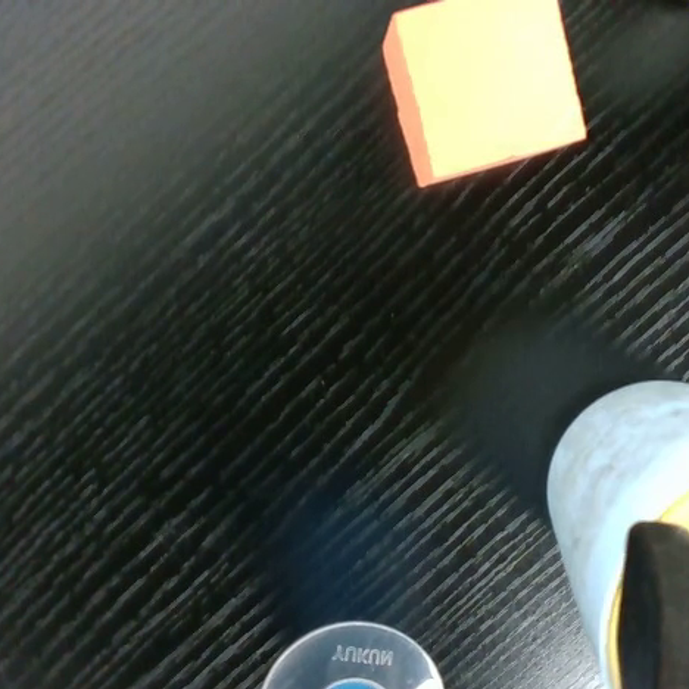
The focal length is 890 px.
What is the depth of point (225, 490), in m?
0.254
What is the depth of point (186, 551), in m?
0.254
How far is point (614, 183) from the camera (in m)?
0.259
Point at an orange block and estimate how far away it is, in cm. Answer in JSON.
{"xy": [483, 84], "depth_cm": 20.8}
